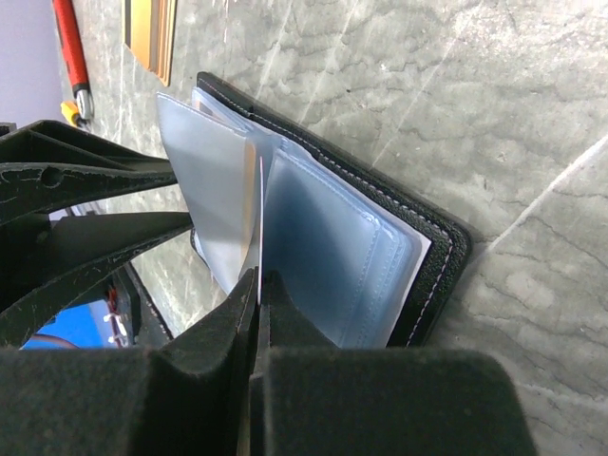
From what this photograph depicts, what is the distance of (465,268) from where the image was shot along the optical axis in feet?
0.351

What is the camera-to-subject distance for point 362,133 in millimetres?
126

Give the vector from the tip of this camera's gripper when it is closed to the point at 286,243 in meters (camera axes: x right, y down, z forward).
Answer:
(0.008, -0.012, 0.014)

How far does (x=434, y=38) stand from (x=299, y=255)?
85 millimetres

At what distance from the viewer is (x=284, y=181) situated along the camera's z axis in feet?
0.512

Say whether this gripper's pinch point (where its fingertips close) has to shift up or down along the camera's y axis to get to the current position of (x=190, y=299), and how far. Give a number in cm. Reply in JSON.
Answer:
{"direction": "down", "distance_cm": 3.2}

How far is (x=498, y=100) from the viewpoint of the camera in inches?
3.65

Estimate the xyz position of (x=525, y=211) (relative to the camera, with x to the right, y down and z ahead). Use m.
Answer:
(0.048, -0.004, 0.093)

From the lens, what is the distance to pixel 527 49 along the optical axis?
0.086 metres

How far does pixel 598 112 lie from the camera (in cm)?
7.9

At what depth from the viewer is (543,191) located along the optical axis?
89mm

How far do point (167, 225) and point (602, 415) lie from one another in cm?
19.0

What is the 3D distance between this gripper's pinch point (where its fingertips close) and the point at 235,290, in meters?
0.031

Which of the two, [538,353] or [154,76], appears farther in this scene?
[154,76]

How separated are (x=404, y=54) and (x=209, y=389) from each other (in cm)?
9.8

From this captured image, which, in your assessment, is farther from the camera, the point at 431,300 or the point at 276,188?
the point at 276,188

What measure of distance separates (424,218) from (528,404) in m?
0.050

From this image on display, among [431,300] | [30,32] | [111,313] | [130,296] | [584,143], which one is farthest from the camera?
[30,32]

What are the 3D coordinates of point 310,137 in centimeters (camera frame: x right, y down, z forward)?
(0.2, -3.1, 14.4)

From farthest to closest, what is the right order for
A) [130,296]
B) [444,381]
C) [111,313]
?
[111,313] > [130,296] > [444,381]

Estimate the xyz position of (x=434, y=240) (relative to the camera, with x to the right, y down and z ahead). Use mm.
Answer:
(33, 3, 107)

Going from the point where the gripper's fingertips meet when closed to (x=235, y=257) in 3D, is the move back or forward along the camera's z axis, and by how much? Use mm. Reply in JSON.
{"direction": "forward", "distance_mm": 44}

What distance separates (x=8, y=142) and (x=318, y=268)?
0.443 ft

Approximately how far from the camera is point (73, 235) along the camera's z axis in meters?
0.198

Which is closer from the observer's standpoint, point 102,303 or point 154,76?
point 154,76

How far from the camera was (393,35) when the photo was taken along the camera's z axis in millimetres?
111
